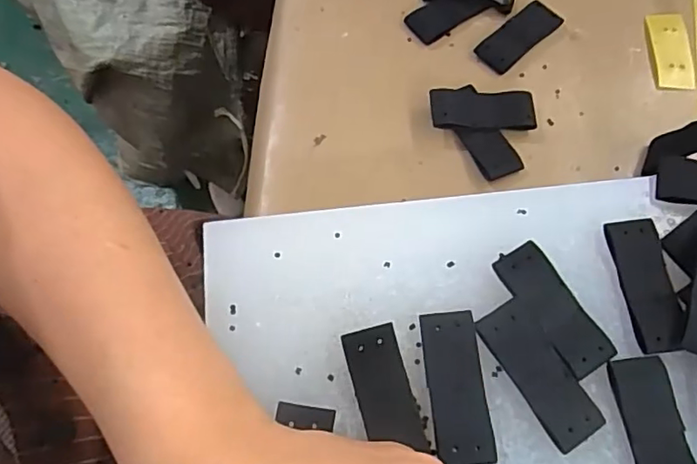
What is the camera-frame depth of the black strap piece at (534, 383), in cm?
25.8
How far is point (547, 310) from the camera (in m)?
0.268
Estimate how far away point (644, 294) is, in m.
0.279
